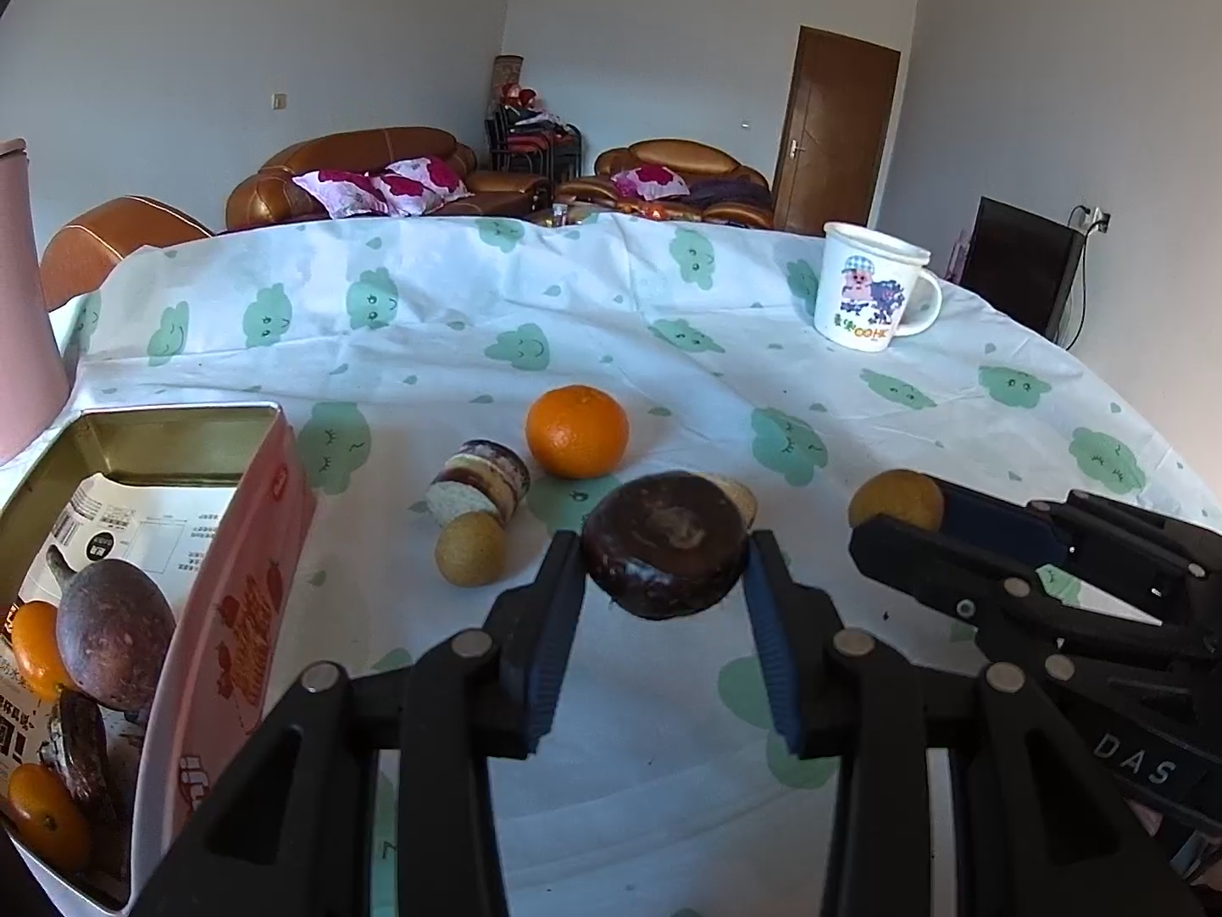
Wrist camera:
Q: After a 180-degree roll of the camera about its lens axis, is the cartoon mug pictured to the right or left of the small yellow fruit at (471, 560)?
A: Left
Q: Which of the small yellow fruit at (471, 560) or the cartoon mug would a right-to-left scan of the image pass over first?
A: The cartoon mug
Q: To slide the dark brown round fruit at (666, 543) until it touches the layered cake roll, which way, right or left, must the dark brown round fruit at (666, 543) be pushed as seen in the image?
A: Left
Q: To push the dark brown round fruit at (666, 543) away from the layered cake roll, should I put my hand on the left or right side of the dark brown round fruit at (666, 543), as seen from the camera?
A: Left
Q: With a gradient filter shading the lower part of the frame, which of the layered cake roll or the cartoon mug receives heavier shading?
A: The layered cake roll
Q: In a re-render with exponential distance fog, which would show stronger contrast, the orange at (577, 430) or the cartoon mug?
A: The orange
